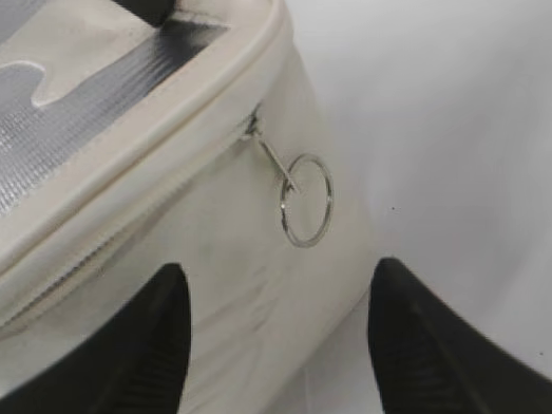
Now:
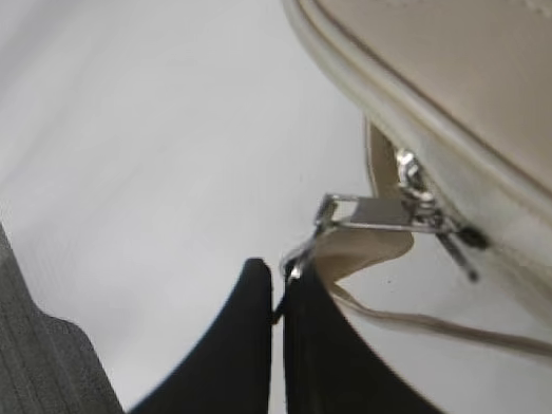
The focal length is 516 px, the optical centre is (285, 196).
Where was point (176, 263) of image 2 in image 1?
out of view
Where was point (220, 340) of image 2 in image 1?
on the gripper
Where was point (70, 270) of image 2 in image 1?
out of view
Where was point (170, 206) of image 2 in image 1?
out of view
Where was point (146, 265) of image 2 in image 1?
out of view
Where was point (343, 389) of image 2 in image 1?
on the gripper
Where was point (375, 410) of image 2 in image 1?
on the gripper
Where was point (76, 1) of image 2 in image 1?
out of view
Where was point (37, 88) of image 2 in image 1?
out of view
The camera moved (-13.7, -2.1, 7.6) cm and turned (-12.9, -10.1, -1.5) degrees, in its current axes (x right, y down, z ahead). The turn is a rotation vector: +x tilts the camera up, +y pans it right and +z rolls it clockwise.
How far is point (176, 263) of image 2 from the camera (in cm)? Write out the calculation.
Match in image 1: out of view, so can't triangulate
Depth by eye ≈ 27.1 cm
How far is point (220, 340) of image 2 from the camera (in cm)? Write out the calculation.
Match in image 1: it moves with the camera, so can't triangulate
Depth by eye ≈ 8.5 cm
